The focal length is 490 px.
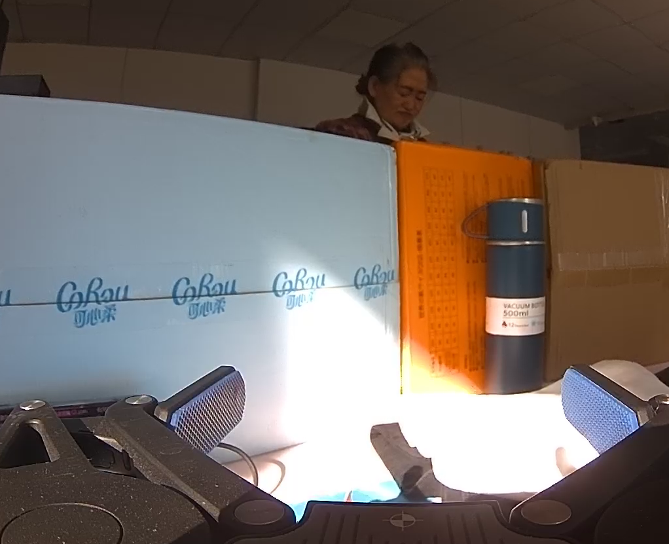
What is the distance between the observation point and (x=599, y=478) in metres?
0.07

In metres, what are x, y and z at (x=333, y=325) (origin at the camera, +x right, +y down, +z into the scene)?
(-0.001, 0.047, 0.430)

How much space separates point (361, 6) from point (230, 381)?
11.306ft

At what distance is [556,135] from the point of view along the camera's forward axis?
5.18 m

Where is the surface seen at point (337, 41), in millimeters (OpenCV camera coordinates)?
(-19, -1832, 3611)

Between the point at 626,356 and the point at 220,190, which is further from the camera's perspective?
the point at 626,356

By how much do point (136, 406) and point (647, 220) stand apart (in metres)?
0.64

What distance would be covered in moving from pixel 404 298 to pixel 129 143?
0.30m

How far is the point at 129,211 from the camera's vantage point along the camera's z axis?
320mm

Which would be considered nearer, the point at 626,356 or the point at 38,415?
the point at 38,415

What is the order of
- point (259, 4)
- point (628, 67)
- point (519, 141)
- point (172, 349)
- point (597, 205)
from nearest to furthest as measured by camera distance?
point (172, 349) < point (597, 205) < point (259, 4) < point (628, 67) < point (519, 141)

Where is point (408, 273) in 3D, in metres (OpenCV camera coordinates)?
(0.074, 0.002, 0.490)

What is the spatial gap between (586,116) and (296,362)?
5651mm

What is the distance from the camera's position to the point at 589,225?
0.54 meters

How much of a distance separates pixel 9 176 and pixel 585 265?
587mm

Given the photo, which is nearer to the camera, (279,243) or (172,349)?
(172,349)

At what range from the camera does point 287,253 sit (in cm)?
40.3

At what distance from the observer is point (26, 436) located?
83mm

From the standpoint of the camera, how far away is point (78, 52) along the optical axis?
3.25m

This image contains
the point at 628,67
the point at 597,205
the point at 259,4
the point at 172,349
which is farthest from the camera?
the point at 628,67

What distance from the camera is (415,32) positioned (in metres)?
3.37

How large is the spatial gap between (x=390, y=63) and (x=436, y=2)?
224.1 centimetres

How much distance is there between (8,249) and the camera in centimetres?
26.6
